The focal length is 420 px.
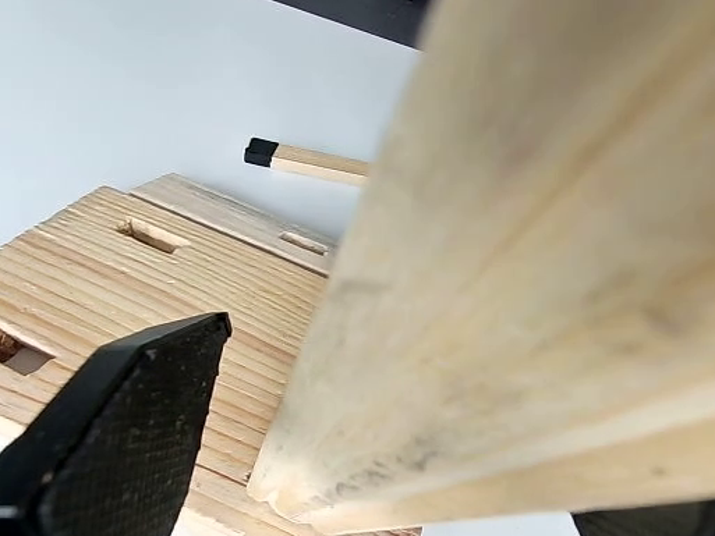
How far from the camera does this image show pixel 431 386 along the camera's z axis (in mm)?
65

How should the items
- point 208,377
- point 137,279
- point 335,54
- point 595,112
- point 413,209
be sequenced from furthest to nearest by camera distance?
point 335,54 → point 137,279 → point 208,377 → point 413,209 → point 595,112

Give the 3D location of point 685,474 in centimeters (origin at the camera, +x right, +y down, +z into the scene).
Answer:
(3.9, 2.5, 4.9)

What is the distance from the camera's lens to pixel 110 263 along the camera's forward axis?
0.21m

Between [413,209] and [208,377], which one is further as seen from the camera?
[208,377]

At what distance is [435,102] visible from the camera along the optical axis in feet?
0.15

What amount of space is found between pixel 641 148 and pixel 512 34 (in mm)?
14

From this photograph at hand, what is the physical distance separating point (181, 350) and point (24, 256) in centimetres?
17.2

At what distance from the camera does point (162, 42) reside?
1.524ft

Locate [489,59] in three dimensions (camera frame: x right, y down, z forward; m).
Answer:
(0.012, -0.019, 0.039)

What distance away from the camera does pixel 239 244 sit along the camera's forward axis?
0.804 ft

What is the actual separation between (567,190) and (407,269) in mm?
25

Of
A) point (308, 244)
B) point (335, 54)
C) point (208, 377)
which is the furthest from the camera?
point (335, 54)

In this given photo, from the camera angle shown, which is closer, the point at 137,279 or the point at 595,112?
the point at 595,112

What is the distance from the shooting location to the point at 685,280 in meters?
0.04

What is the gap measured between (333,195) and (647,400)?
32.0 centimetres

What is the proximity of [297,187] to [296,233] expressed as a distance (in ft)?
0.28

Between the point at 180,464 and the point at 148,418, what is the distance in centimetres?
1.5

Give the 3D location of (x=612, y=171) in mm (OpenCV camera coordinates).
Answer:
(21, -8, 35)

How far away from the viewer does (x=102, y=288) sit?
0.640 feet

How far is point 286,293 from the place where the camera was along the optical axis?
226 millimetres

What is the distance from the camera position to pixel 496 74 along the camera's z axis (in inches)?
1.53

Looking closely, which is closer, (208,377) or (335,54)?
(208,377)
